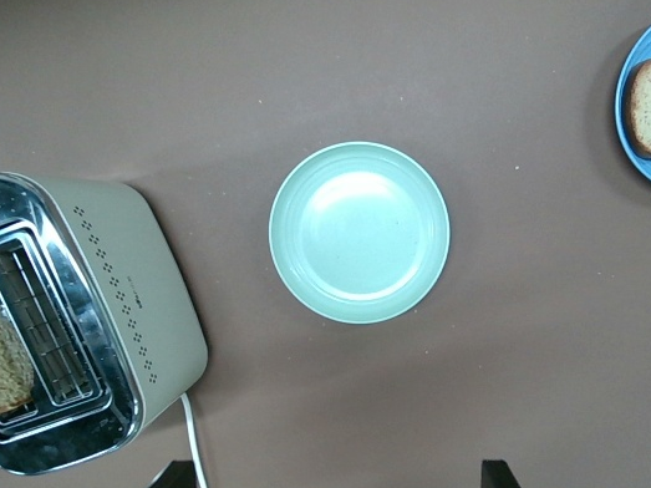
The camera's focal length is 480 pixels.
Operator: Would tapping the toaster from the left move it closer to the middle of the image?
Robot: yes
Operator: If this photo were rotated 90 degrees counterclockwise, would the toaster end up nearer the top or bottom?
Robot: bottom
